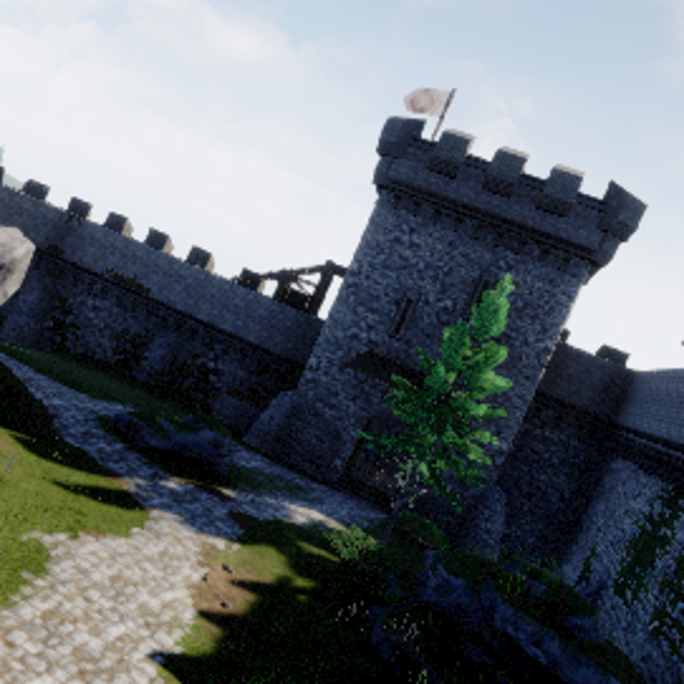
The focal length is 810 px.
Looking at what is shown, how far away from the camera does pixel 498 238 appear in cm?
3777

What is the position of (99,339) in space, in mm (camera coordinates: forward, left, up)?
(44512, 13885, 156)

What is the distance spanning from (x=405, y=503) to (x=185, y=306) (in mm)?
15643

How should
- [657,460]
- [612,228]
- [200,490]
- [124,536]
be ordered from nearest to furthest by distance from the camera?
[124,536], [200,490], [657,460], [612,228]

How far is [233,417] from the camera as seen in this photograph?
40.7 meters

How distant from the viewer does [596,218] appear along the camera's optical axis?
121 feet

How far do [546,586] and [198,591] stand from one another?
846 cm

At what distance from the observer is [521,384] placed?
3748 centimetres

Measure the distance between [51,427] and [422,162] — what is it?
21.5 m

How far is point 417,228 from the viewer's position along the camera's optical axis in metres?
38.5

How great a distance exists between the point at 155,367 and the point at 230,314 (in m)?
4.99

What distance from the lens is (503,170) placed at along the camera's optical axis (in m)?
37.0

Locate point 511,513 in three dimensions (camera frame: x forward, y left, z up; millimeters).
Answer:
(40180, -7776, -8124)

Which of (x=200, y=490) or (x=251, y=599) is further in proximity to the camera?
(x=200, y=490)

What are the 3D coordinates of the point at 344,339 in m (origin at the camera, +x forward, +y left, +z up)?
(38.75, 0.06, 0.15)

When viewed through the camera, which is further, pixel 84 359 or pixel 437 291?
pixel 84 359

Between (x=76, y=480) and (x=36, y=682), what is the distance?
1040 cm

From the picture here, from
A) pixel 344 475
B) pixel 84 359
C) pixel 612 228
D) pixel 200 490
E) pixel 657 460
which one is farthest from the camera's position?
pixel 84 359

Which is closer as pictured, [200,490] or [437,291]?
[200,490]

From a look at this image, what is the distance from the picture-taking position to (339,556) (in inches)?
1025

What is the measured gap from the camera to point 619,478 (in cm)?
3488

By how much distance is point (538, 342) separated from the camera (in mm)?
37436

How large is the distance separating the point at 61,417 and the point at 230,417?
15.1m
